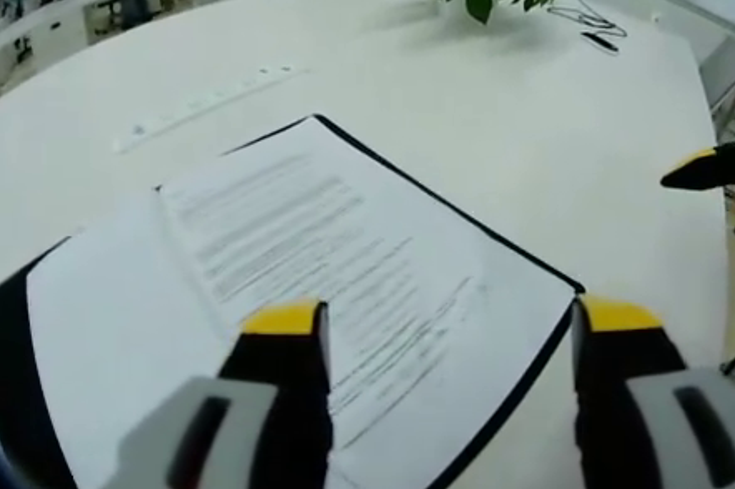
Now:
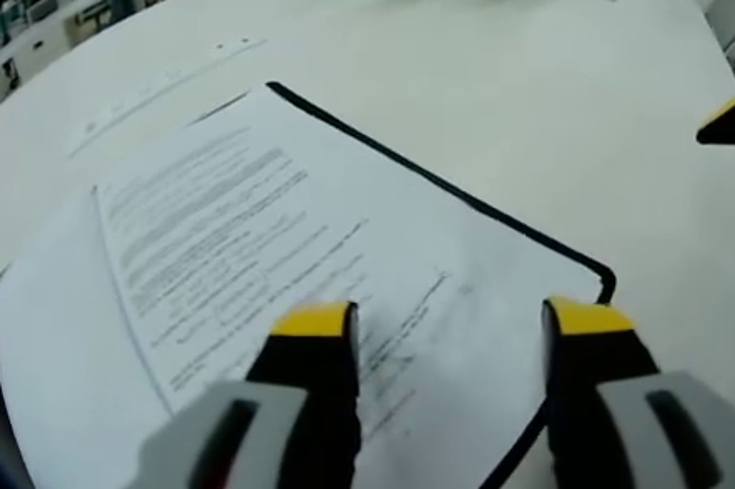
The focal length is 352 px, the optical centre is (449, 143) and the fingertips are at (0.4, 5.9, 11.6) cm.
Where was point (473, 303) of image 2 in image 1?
[487, 309]
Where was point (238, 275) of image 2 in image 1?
[313, 272]
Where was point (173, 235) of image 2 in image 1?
[252, 237]
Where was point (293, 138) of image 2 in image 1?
[347, 168]
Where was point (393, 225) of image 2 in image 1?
[429, 244]
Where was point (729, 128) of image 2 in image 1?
[688, 177]
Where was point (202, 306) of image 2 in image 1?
[281, 295]
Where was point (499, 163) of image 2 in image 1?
[506, 194]
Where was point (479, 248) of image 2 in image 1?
[490, 267]
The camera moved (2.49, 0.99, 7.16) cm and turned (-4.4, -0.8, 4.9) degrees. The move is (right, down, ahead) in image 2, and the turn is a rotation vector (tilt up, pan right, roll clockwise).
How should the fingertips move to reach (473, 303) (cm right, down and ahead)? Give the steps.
In image 1: (487, 309)
Lens distortion: too large to triangulate
Depth ≈ 14.5 cm
Right of the camera ≈ 1.0 cm
Down from the camera ≈ 7.1 cm
Offset = (right, down, depth) - fingertips = (1.0, 7.1, 14.5) - (0.4, 5.9, 11.6) = (0.6, 1.2, 2.9) cm
Is that point where the fingertips would close? no
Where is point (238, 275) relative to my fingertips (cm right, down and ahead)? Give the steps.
In image 1: (313, 272)
Lens distortion: too large to triangulate
Depth ≈ 14.2 cm
Right of the camera ≈ -10.4 cm
Down from the camera ≈ 6.5 cm
Offset = (right, down, depth) - fingertips = (-10.4, 6.5, 14.2) - (0.4, 5.9, 11.6) = (-10.8, 0.6, 2.6) cm
Is that point where the fingertips would close? no
